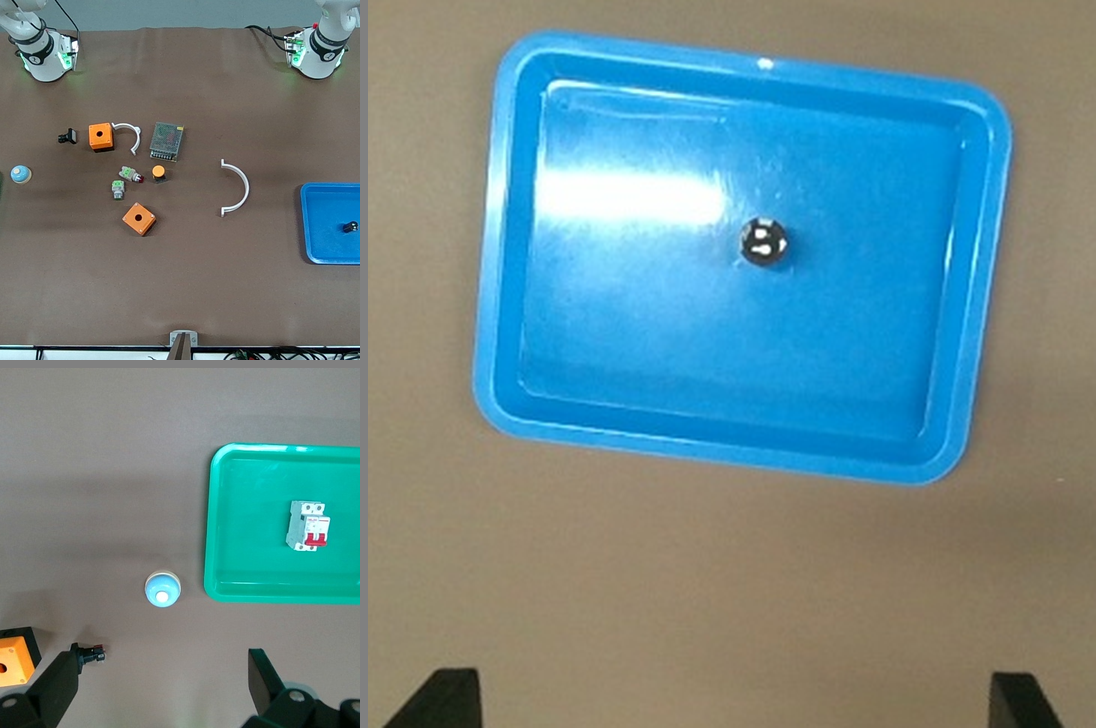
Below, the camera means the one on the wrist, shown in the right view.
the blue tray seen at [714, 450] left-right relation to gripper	Left.
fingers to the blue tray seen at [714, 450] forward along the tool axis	42 cm.
